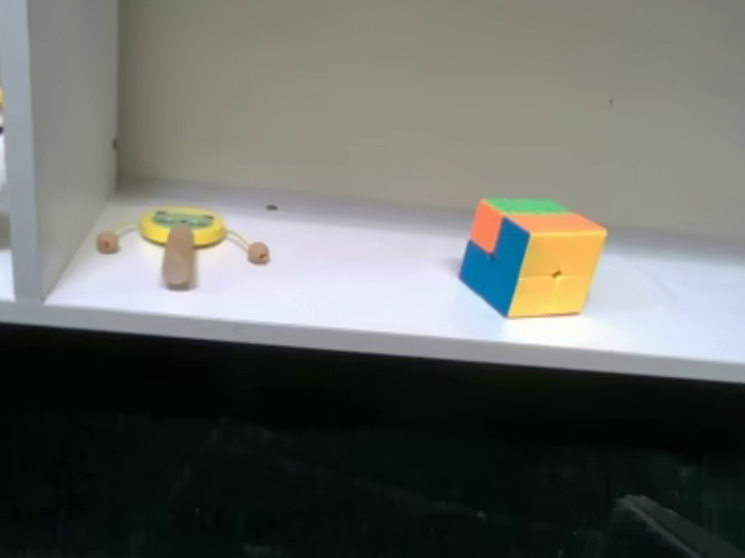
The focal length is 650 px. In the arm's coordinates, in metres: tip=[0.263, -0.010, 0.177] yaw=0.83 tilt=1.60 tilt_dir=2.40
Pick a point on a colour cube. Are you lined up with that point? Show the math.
Colour cube: pixel (531, 255)
Spot straight below the gripper: below the picture
Error right in the picture ≈ 0.129 m
Error up in the picture ≈ 0.252 m
Picture right, in the arm's axes = (cos(yaw), sin(yaw)) = (cos(0.83), sin(0.83)) = (0.675, 0.738)
Picture up, in the arm's axes = (-sin(yaw), cos(yaw)) = (-0.738, 0.675)
Move = error right × picture right + error up × picture up = 0.129 × (0.675, 0.738) + 0.252 × (-0.738, 0.675) = (-0.099, 0.265) m
New position = tip + move = (0.263, -0.010) + (-0.099, 0.265) = (0.164, 0.255) m
Distance to move = √((-0.099)² + 0.265²) = 0.283 m
Lined up (within 0.02 m)? 0.283 ≥ 0.02, so no
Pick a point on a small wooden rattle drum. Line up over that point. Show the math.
Small wooden rattle drum: pixel (179, 245)
Spot straight below the gripper: below the picture
Error right in the picture ≈ -0.066 m
Error up in the picture ≈ 0.283 m
Picture right, in the arm's axes = (cos(yaw), sin(yaw)) = (cos(0.83), sin(0.83)) = (0.675, 0.738)
Picture up, in the arm's axes = (-sin(yaw), cos(yaw)) = (-0.738, 0.675)
Move = error right × picture right + error up × picture up = -0.066 × (0.675, 0.738) + 0.283 × (-0.738, 0.675) = (-0.253, 0.142) m
New position = tip + move = (0.263, -0.010) + (-0.253, 0.142) = (0.010, 0.132) m
Distance to move = √((-0.253)² + 0.142²) = 0.290 m
Lined up already (within 0.02 m)? 0.290 ≥ 0.02, so no
